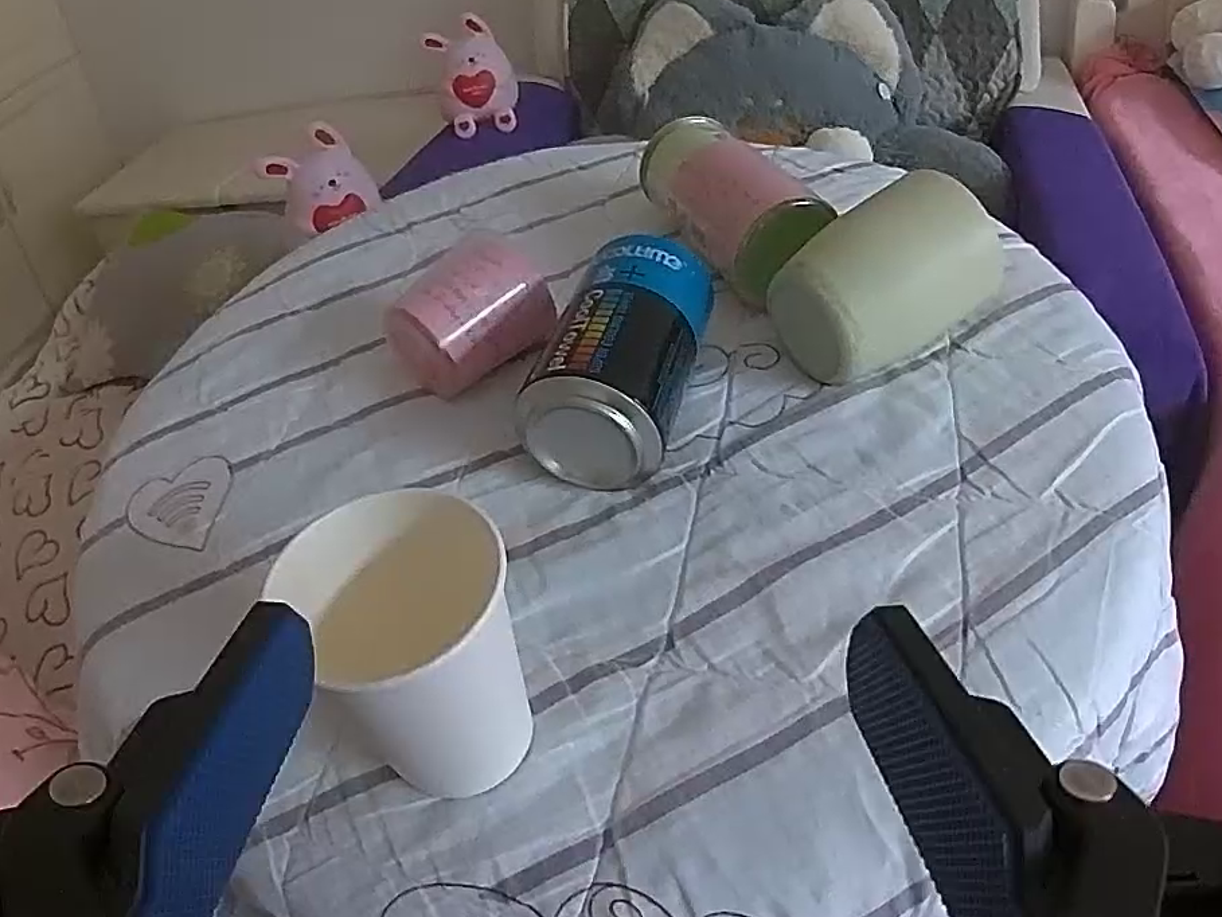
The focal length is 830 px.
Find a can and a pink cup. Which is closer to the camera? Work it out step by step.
Can: at (594, 405), depth ≈ 32.2 cm
Pink cup: at (475, 308), depth ≈ 39.8 cm
Comparison: 32.2 < 39.8
Answer: can
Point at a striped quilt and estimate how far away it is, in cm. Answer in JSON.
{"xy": [693, 884], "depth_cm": 21.9}
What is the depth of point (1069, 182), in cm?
76.5
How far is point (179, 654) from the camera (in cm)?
31.3
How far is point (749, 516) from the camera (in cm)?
32.6
